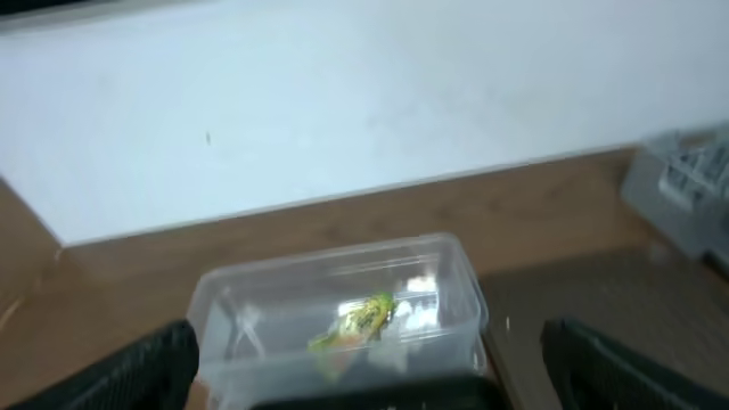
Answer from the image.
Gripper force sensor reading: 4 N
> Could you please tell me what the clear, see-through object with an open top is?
A plastic container
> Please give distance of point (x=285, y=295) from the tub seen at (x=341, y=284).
distance from point (x=285, y=295) to the tub seen at (x=341, y=284) is roughly 78mm
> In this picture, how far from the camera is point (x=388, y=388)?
In camera coordinates, point (x=388, y=388) has a depth of 402mm.
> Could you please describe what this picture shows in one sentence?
A clear plastic container with a small green and yellow item inside sits on a brown wooden surface, with dark gripper fingers at the bottom edge of the view.
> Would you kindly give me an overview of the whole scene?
The view is slightly blurry and looks over a brown wooden surface with a plain, pale area behind it. A transparent container holding a small green and yellow item is near the middle, and part of a grey object is visible at the right edge. Dark gripper parts appear along the bottom.
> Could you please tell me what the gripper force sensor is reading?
4 N
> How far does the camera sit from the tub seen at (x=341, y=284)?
The distance from the camera to the tub seen at (x=341, y=284) comes out to 493mm.
